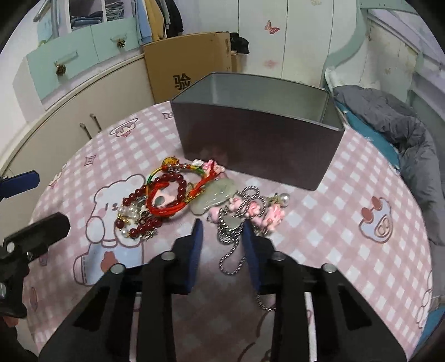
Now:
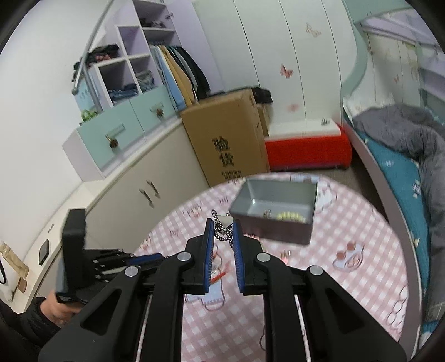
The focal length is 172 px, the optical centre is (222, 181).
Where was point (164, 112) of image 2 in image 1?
[126, 44]
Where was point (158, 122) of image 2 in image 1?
[117, 53]
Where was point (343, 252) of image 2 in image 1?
[368, 210]
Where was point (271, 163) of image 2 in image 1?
hidden
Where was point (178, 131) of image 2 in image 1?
[137, 64]
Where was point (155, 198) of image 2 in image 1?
hidden
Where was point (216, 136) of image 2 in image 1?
[179, 73]
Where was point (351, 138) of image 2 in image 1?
hidden
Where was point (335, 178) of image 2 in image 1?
hidden
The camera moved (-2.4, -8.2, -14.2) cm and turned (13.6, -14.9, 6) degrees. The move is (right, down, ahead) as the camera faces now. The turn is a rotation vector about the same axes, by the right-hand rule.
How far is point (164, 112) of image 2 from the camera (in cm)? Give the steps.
Same point in image 1: (126, 44)
Lens distortion: too large to triangulate
Estimated depth ≈ 107.4 cm
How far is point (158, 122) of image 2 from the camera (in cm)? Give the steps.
Same point in image 1: (117, 53)
Lens distortion: too large to triangulate
Estimated depth ≈ 103.5 cm
